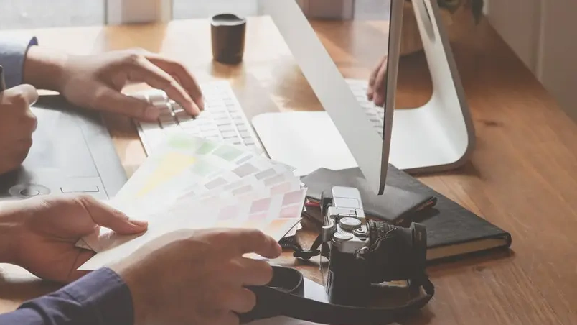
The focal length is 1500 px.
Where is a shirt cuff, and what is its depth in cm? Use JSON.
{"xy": [106, 308], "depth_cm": 113.2}
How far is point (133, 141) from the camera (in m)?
1.576
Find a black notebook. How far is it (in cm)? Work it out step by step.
Location: (438, 219)
Endpoints: (307, 175), (509, 246)
Size in pixels = sqrt((509 - 307)**2 + (246 - 175)**2) = 214 px
Real size ~ 19.3 cm
Depth = focal length * real size / size in pixels = 1500 * 19.3 / 214 = 135.3 cm
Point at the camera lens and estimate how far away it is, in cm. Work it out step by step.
Location: (396, 251)
Endpoints: (367, 260), (426, 242)
Size in pixels = sqrt((426 - 367)**2 + (260 - 242)**2) = 62 px
Real size ~ 5.2 cm
Depth = focal length * real size / size in pixels = 1500 * 5.2 / 62 = 125.8 cm
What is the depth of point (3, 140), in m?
1.492
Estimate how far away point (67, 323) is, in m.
1.113
